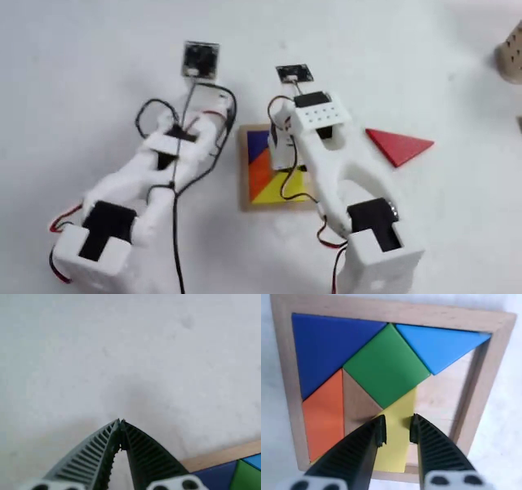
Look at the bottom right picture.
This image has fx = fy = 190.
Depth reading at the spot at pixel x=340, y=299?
0.098 meters from the camera.
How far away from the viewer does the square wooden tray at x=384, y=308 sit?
The depth is 0.097 meters.
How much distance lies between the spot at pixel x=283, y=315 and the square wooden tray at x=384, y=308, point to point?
~0.054 meters
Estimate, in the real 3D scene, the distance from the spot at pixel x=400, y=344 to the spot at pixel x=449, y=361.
Approximately 0.028 meters.
